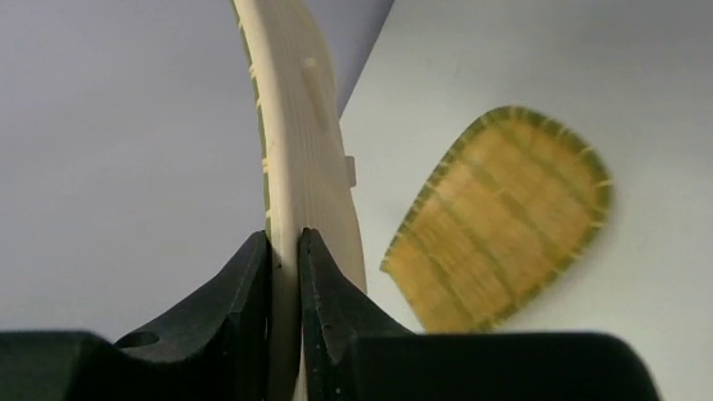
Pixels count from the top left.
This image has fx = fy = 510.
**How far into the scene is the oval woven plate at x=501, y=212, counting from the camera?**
17.2 inches

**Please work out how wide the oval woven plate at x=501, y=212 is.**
7.9 inches

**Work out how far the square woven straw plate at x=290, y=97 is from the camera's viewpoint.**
5.7 inches

